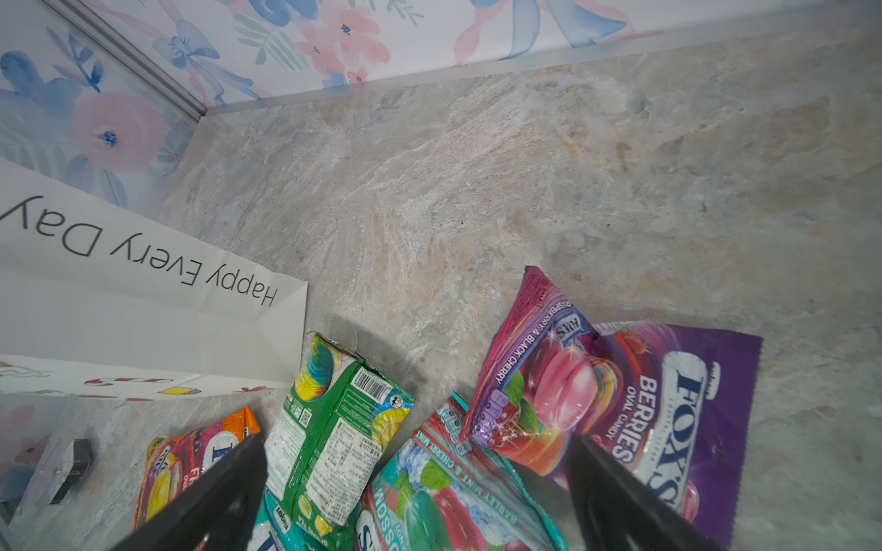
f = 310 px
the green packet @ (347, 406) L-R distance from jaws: left by 6cm
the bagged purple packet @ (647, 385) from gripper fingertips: 17cm
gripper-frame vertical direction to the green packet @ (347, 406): down
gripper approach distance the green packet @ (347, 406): 13cm
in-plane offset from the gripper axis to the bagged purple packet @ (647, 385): right by 14cm; down by 5cm
